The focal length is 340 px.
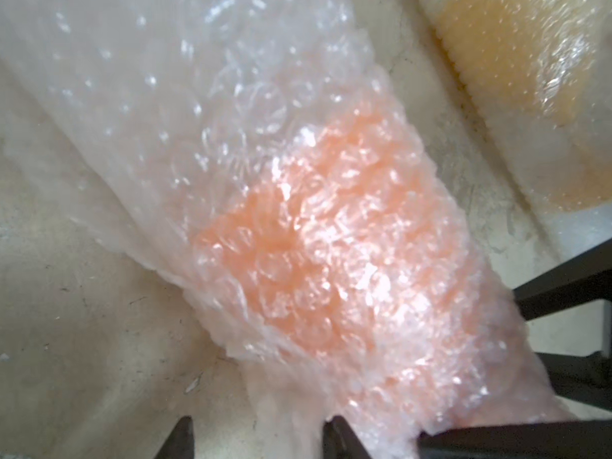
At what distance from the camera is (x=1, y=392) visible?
96 mm

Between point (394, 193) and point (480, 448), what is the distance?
71 mm

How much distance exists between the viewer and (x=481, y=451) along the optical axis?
98 millimetres

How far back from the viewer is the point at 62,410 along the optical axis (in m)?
0.103

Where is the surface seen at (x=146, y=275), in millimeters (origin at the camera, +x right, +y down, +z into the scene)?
(-65, 17, 129)

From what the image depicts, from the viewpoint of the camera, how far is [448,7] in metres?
0.263

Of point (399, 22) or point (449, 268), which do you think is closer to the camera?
point (449, 268)

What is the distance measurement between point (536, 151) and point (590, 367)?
16.7 cm

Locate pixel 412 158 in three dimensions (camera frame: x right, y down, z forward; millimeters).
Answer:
(31, -20, 108)

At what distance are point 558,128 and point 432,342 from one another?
0.704 feet

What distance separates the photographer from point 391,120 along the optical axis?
0.103 meters

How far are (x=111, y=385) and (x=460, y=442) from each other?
115 millimetres

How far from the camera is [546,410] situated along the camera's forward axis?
0.119m

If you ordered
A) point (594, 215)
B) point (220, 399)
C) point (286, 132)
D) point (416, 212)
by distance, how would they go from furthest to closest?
point (594, 215)
point (220, 399)
point (416, 212)
point (286, 132)

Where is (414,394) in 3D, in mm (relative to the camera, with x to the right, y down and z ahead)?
(33, 49, 111)

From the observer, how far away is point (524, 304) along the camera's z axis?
13.5 cm

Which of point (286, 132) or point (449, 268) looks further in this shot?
point (449, 268)

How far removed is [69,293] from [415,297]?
0.392ft

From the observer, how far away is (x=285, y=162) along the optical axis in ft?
0.297

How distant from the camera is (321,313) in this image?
102 millimetres

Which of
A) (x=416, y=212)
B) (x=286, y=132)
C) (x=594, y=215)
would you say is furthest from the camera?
(x=594, y=215)

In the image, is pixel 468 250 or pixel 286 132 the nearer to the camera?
pixel 286 132
